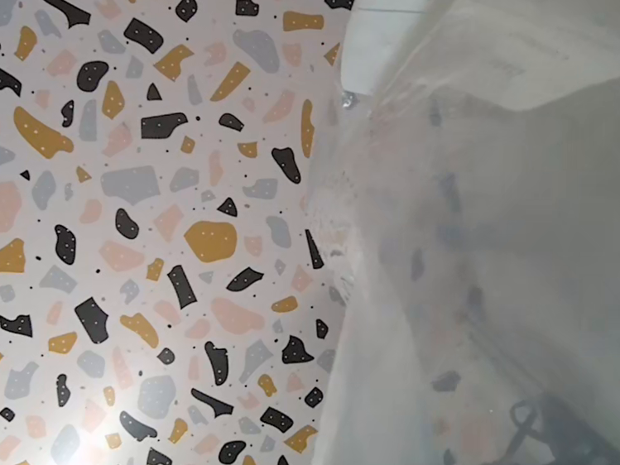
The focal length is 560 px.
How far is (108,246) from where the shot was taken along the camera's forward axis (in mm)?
710

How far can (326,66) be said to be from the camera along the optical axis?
68.9 cm

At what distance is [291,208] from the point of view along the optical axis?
2.363 ft

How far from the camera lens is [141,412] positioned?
754mm

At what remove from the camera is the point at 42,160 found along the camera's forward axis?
2.239 feet

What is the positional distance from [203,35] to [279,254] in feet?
0.88

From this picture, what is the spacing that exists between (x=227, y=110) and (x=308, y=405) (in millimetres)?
388

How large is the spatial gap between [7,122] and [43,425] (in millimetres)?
377

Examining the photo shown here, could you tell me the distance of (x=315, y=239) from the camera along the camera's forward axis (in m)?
0.73

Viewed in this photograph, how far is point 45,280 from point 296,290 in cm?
32.4

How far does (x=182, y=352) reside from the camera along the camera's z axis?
29.30 inches

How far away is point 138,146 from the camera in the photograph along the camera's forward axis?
0.69 meters

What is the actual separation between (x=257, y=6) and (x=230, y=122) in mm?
132

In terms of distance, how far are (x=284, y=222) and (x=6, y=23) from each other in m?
0.39

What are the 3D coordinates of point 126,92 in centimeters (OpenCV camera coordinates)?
(-22.4, -15.8, 67.5)

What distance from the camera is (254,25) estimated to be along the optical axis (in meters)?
0.67

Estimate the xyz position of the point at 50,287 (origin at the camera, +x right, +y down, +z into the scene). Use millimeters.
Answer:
(-336, 67, 714)

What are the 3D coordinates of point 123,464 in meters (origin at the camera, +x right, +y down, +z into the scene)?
(-0.259, 0.301, 0.765)
